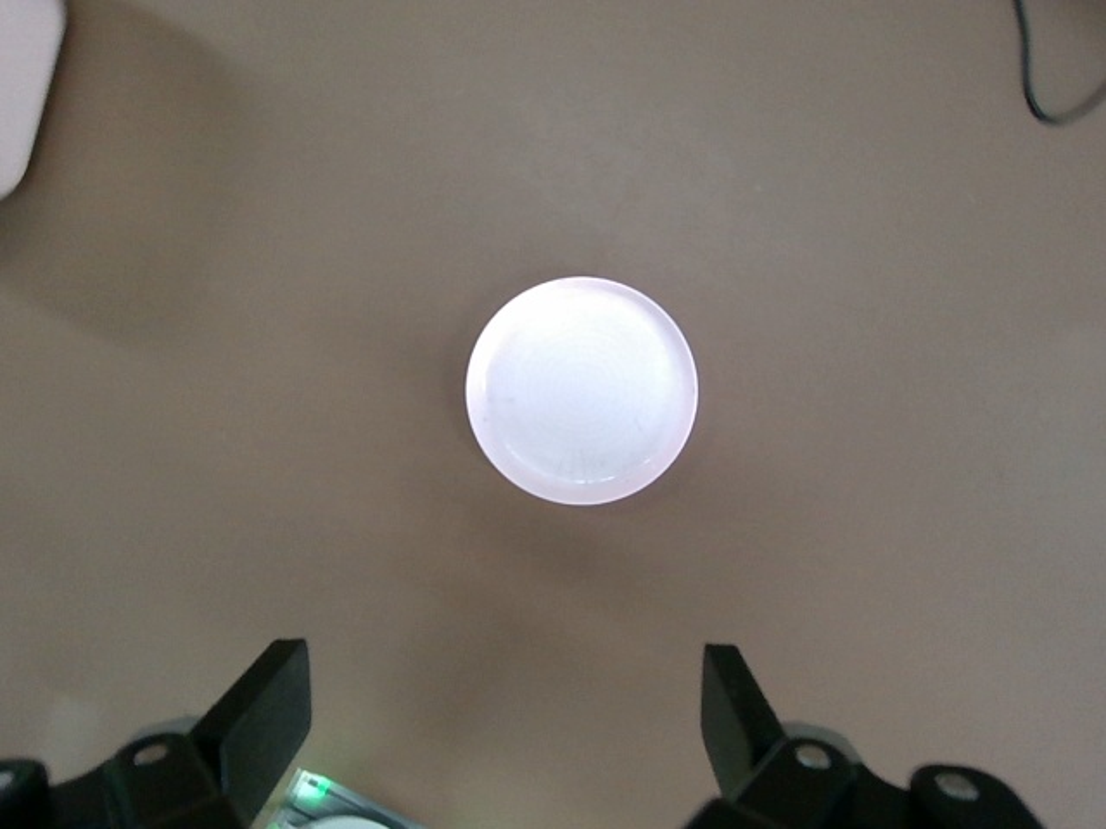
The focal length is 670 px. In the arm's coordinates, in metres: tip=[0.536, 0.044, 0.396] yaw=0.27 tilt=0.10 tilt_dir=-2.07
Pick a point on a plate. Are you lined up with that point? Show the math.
Plate: pixel (581, 387)
Going straight down, the gripper lands at: (573, 399)
Offset right in the image ≈ 0.007 m
Offset up in the image ≈ 0.010 m
Image right, in the arm's axes = (cos(yaw), sin(yaw)) = (cos(0.27), sin(0.27)) = (0.964, 0.267)
Image up, in the arm's axes = (-sin(yaw), cos(yaw)) = (-0.267, 0.964)
Move = offset right × image right + offset up × image up = 0.007 × (0.964, 0.267) + 0.010 × (-0.267, 0.964) = (0.004, 0.012) m
New position = tip + move = (0.536, 0.044) + (0.004, 0.012) = (0.540, 0.056) m
Distance to move = √(0.004² + 0.012²) = 0.013 m
Lined up (within 0.02 m)? 0.013 < 0.02, so yes
